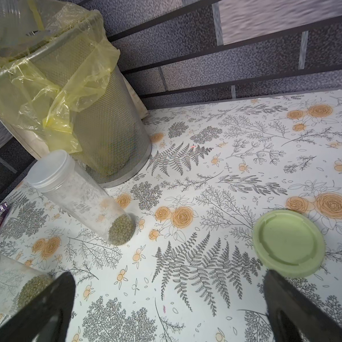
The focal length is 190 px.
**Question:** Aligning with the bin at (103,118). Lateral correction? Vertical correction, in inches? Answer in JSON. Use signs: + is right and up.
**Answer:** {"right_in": -4.6, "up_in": 0.5}

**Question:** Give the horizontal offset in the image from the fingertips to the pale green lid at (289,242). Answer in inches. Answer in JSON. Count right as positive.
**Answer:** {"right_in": 6.2}

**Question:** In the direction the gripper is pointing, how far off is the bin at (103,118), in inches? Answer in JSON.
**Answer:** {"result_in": 11.4}

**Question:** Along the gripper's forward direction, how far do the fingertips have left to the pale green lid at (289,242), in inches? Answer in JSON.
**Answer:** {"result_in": 4.8}

